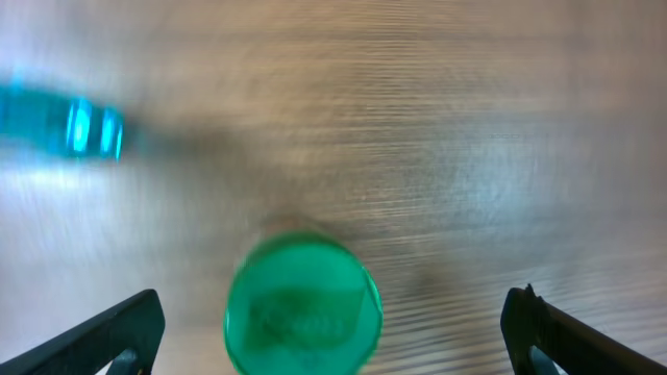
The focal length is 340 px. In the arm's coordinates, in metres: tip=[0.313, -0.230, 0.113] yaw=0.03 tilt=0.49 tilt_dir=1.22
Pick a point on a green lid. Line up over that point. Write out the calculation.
Green lid: pixel (302, 324)
Spot straight below the gripper: (311, 271)
Offset right in the image ≈ -0.003 m
Offset up in the image ≈ -0.022 m
Image right, in the arm's axes = (cos(yaw), sin(yaw)) = (cos(0.03), sin(0.03)) = (1.000, 0.030)
Image up, in the arm's axes = (-sin(yaw), cos(yaw)) = (-0.030, 1.000)
Move = offset right * image right + offset up * image up = -0.003 * (1.000, 0.030) + (-0.022) * (-0.030, 1.000) = (-0.002, -0.022) m
Goal = tip + move = (0.313, -0.230) + (-0.002, -0.022) = (0.311, -0.252) m
Length of the move = sqrt((-0.002)^2 + (-0.022)^2) = 0.022 m
Already lined up (within 0.02 m)? 0.022 >= 0.02, so no
